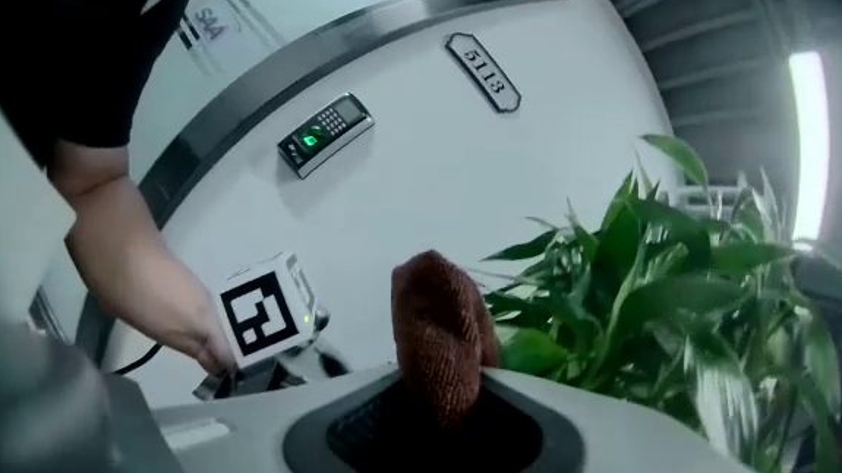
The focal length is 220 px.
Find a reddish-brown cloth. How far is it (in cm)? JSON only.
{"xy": [438, 331], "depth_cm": 8.3}
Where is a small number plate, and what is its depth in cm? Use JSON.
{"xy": [482, 71], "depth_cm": 49.0}
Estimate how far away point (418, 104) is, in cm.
44.9
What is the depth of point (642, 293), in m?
0.166
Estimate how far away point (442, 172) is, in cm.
48.2
